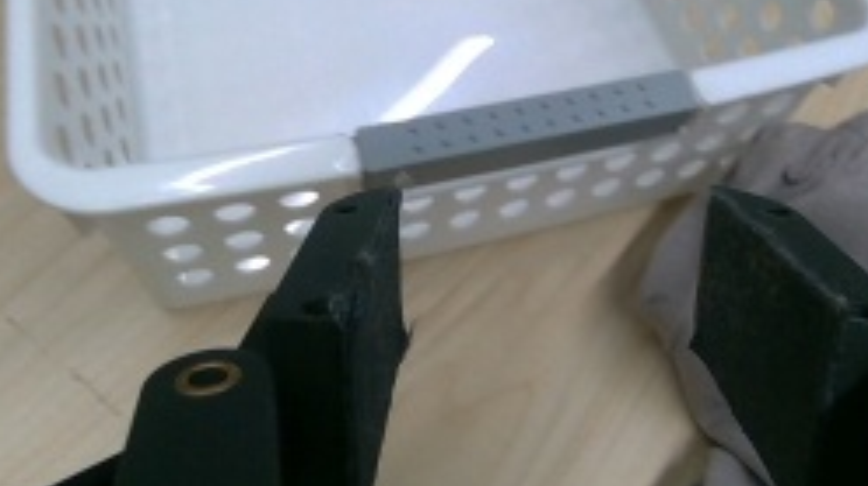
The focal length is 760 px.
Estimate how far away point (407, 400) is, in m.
0.21
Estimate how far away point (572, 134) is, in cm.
16.7
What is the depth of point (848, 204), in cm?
19.1
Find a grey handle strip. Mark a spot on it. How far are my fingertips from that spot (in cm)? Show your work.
Where the fingertips would meet: pixel (551, 246), depth ≈ 11.4 cm
Grey handle strip: pixel (498, 134), depth ≈ 16.3 cm
Forward = object depth − fingertip depth = 16.3 − 11.4 = 4.9 cm
Right of the fingertips ≈ -0.7 cm
Down from the fingertips ≈ -2.1 cm
Distance = √(forward² + right² + down²) = √(4.9² + (-0.7)² + (-2.1)²) = 5.4 cm
